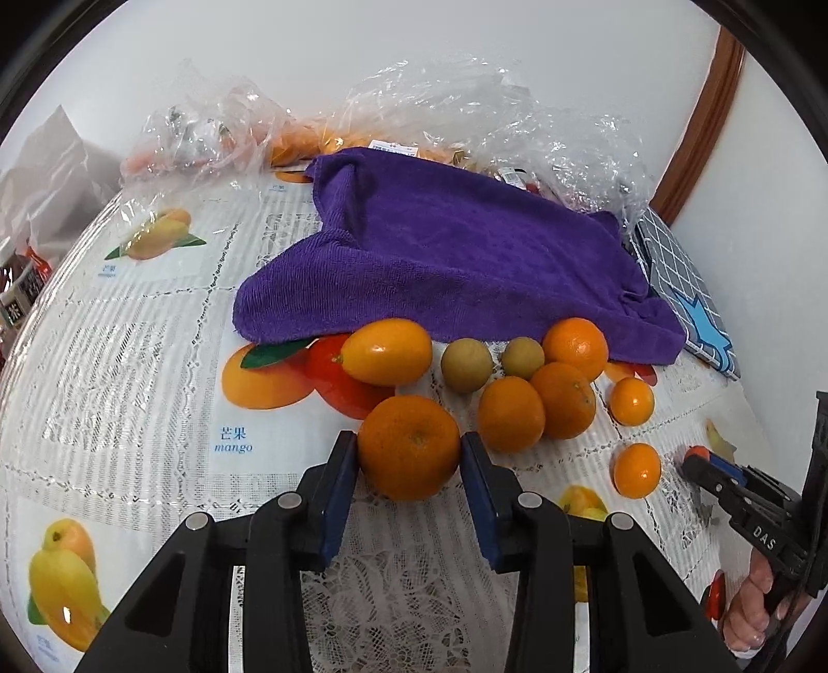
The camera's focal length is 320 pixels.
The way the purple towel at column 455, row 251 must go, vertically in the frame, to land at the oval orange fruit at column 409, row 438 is down.
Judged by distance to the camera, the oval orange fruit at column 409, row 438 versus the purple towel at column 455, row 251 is closer.
